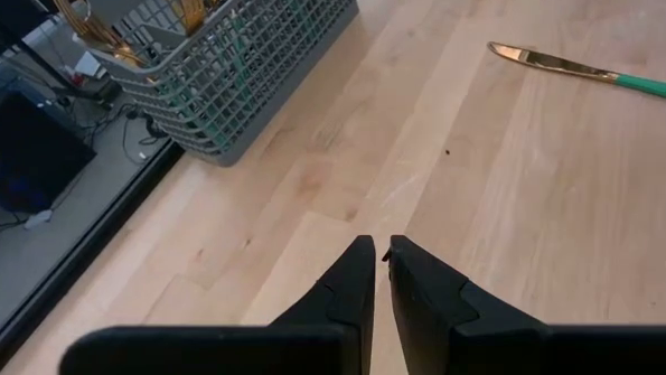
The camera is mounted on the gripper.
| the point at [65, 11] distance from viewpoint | 32 cm |
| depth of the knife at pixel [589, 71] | 32 cm |
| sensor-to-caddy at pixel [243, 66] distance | 39 cm |
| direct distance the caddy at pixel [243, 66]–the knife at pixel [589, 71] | 33 cm |
